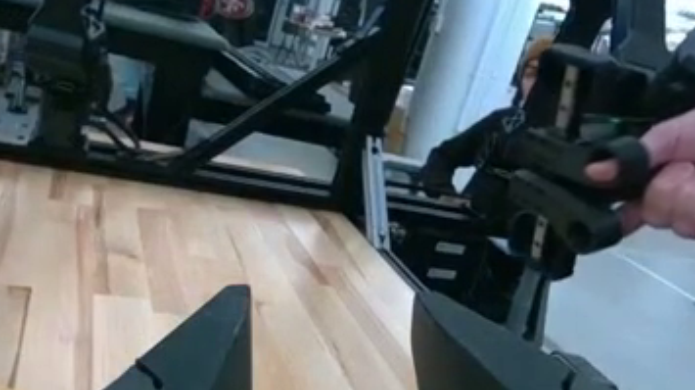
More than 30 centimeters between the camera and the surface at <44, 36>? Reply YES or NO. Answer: YES
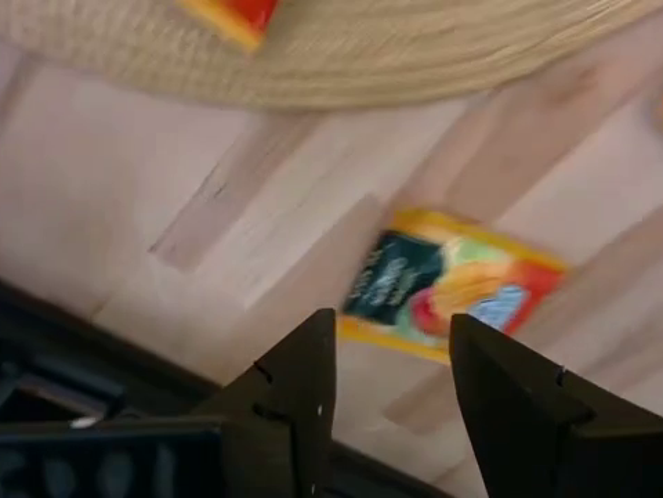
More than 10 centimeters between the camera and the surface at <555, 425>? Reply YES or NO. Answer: NO
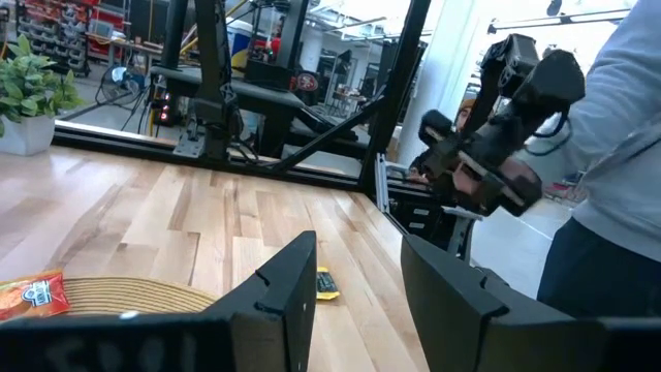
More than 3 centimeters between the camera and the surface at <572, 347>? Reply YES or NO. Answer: YES
